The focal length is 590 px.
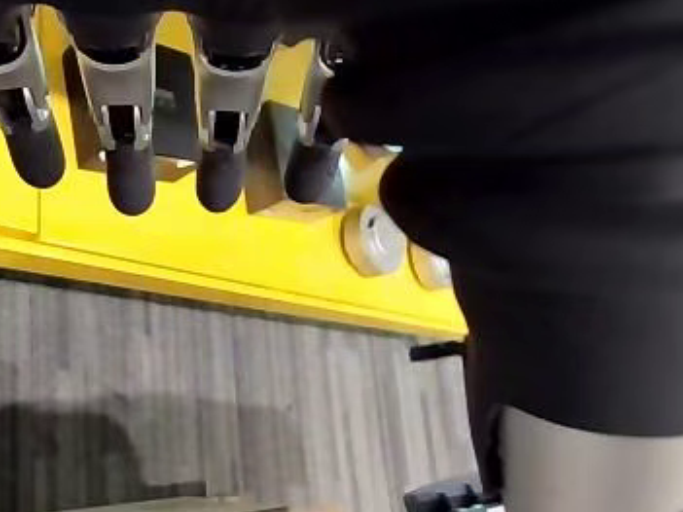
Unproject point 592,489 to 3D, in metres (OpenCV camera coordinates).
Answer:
(0.030, 0.029, 0.076)

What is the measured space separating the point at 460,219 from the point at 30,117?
0.122 meters

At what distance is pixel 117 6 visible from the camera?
0.091 metres

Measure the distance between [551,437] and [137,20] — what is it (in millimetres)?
98

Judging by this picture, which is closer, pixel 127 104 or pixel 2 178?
pixel 127 104

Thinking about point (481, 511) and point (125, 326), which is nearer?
point (481, 511)

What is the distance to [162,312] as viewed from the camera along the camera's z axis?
28.69 inches

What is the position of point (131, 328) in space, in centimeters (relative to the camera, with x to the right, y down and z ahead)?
(-25.9, 8.9, 69.0)

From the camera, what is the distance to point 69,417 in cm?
60.3

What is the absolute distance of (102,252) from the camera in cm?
45.5

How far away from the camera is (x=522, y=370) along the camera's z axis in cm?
7.2

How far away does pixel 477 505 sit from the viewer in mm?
290

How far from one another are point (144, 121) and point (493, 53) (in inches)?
4.78

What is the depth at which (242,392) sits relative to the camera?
0.797 m

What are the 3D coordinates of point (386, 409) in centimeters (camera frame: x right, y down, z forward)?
(7.3, 26.7, 102.8)

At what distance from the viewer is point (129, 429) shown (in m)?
0.655

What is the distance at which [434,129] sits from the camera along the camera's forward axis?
6.0cm

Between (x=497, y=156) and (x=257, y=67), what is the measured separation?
0.094m

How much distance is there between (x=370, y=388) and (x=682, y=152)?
3.228 ft

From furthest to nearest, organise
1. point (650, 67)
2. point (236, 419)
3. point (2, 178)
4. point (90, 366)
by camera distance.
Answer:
point (236, 419) > point (90, 366) > point (2, 178) > point (650, 67)

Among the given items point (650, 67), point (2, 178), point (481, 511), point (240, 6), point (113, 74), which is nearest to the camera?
point (650, 67)

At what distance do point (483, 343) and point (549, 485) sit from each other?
21mm
